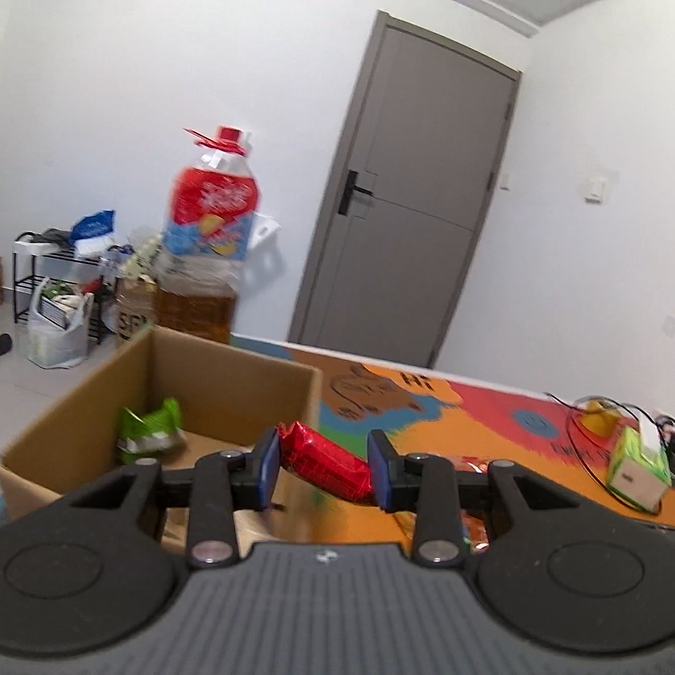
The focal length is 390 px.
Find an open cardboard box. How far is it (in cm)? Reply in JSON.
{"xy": [70, 436], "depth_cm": 19.7}
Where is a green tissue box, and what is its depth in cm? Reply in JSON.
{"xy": [639, 467], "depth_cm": 38.3}
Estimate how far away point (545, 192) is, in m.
1.385
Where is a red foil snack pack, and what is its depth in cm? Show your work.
Pixel: (325, 462)
Endpoints: (315, 486), (339, 445)
Span in the image = sqrt((339 - 315)**2 + (486 - 445)**2) = 48 px
Physical span ~ 1.9 cm
Distance from the camera = focal length * physical span / span in the image = 390 * 1.9 / 48 = 15.4 cm
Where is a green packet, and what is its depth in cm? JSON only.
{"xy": [148, 428], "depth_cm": 27.1}
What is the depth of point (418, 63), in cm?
155.3
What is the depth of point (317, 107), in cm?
163.2
